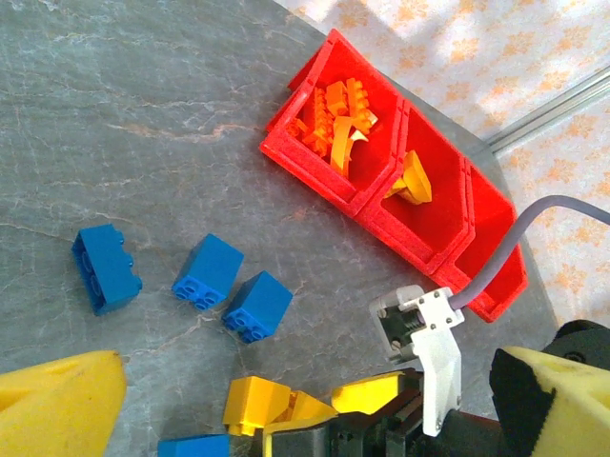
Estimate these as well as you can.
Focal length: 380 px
The true width of the yellow lego seen at (257, 400) is 1.5 inches.
Taking depth into account, the yellow lego seen at (257, 400) and the blue brick seen at (105, 266) are 5.0 inches apart.
